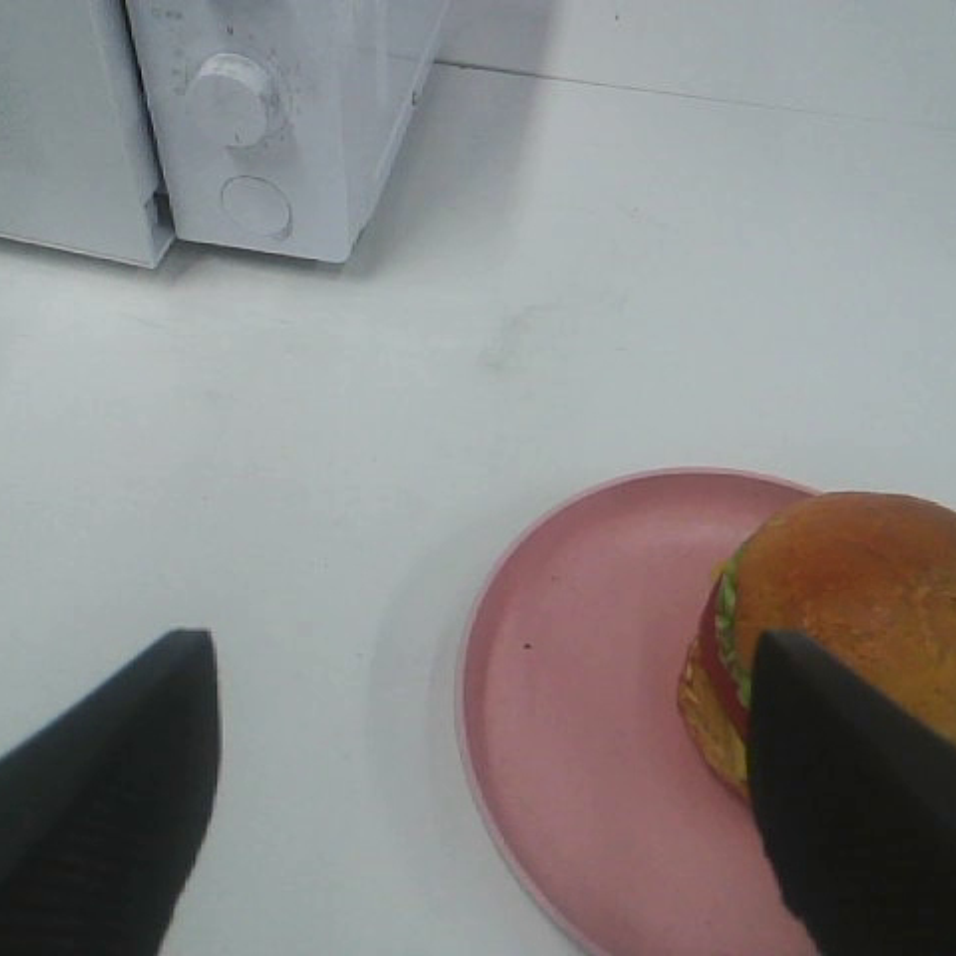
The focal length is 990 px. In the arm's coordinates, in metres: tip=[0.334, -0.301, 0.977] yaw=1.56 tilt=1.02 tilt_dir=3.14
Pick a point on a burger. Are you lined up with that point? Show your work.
Burger: at (887, 628)
Spot straight below the gripper: below the image
Offset right in the image: about 0.123 m
Offset up in the image: about 0.090 m
Image right, in the arm's axes = (cos(yaw), sin(yaw)) = (cos(1.56), sin(1.56)) = (0.011, 1.000)
Image up, in the arm's axes = (-sin(yaw), cos(yaw)) = (-1.000, 0.011)
Move = offset right * image right + offset up * image up = 0.123 * (0.011, 1.000) + 0.090 * (-1.000, 0.011) = (-0.089, 0.124) m
Goal = tip + move = (0.334, -0.301) + (-0.089, 0.124) = (0.245, -0.177) m
Length of the move = sqrt((-0.089)^2 + 0.124^2) = 0.153 m
Lined up (within 0.02 m)? 0.153 >= 0.02, so no
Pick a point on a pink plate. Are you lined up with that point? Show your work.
Pink plate: at (588, 658)
Spot straight below the gripper: below the image
Offset right in the image: about 0.043 m
Offset up in the image: about 0.121 m
Image right, in the arm's axes = (cos(yaw), sin(yaw)) = (cos(1.56), sin(1.56)) = (0.011, 1.000)
Image up, in the arm's axes = (-sin(yaw), cos(yaw)) = (-1.000, 0.011)
Move = offset right * image right + offset up * image up = 0.043 * (0.011, 1.000) + 0.121 * (-1.000, 0.011) = (-0.121, 0.044) m
Goal = tip + move = (0.334, -0.301) + (-0.121, 0.044) = (0.213, -0.257) m
Length of the move = sqrt((-0.121)^2 + 0.044^2) = 0.129 m
Lined up (within 0.02 m)? 0.129 >= 0.02, so no
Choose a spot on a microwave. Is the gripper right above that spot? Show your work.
Microwave: at (249, 118)
Spot straight below the gripper: below the image
Offset right in the image: about -0.103 m
Offset up in the image: about 0.339 m
Image right, in the arm's axes = (cos(yaw), sin(yaw)) = (cos(1.56), sin(1.56)) = (0.011, 1.000)
Image up, in the arm's axes = (-sin(yaw), cos(yaw)) = (-1.000, 0.011)
Move = offset right * image right + offset up * image up = -0.103 * (0.011, 1.000) + 0.339 * (-1.000, 0.011) = (-0.340, -0.099) m
Goal = tip + move = (0.334, -0.301) + (-0.340, -0.099) = (-0.006, -0.400) m
Length of the move = sqrt((-0.340)^2 + (-0.099)^2) = 0.354 m
Lined up (within 0.02 m)? 0.354 >= 0.02, so no
